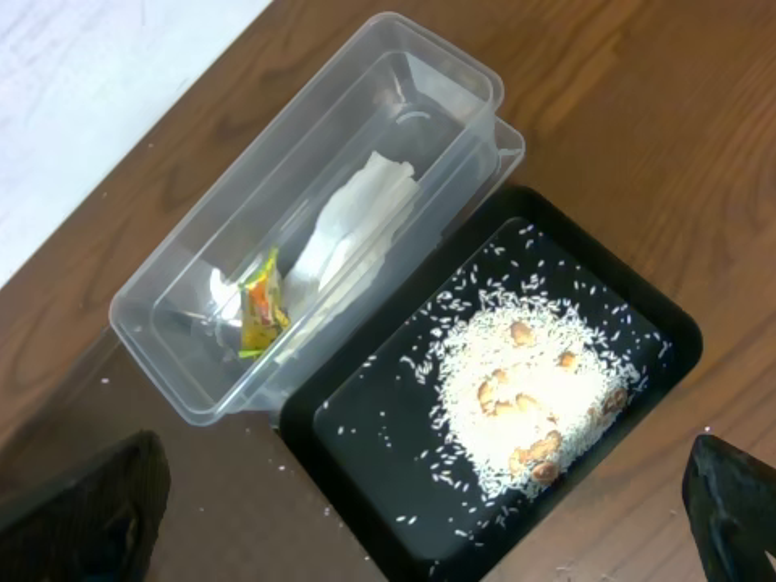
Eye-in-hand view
Query: Would the gripper have to move left or right to meet the black tray @ 359,437? Answer in a sentence.
Result: Relative to the end effector, the black tray @ 359,437 falls on the left.
Query: How much further along its pointing direction must the tool tip go to reach the level of the black tray @ 359,437? Roughly is fine. Answer in a sentence.
Result: Measured along the approach axis, the fingertips are short of the black tray @ 359,437 by 261 mm.
